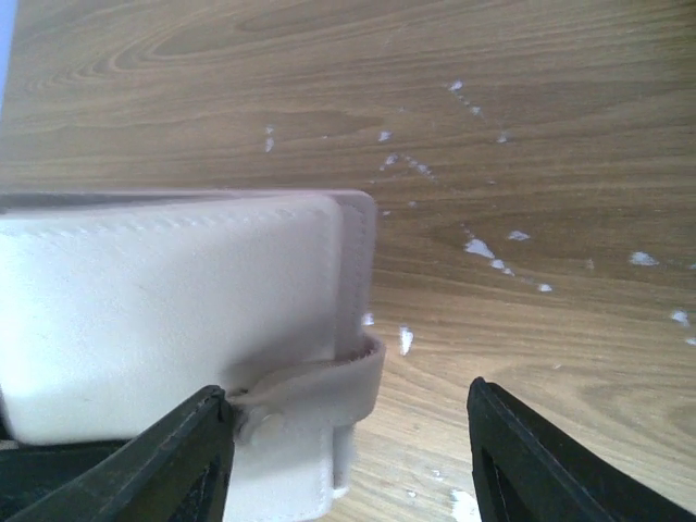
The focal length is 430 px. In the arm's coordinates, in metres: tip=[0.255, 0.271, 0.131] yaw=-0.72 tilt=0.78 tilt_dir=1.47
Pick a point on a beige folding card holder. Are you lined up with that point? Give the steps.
Beige folding card holder: pixel (144, 298)
Spot straight below the gripper: (370, 402)
Offset right in the picture ≈ -0.024 m
Offset up in the picture ≈ 0.023 m
Picture right, in the arm's axes = (cos(yaw), sin(yaw)) = (cos(-0.72), sin(-0.72)) = (0.752, -0.659)
Picture up, in the arm's axes = (-sin(yaw), cos(yaw)) = (0.659, 0.752)
Move = offset right × picture right + offset up × picture up = -0.024 × (0.752, -0.659) + 0.023 × (0.659, 0.752) = (-0.003, 0.033) m
New position = tip + move = (0.255, 0.271) + (-0.003, 0.033) = (0.252, 0.304) m
Length of the move = √((-0.003)² + 0.033²) = 0.033 m
Lined up (within 0.02 m)? 0.033 ≥ 0.02, so no
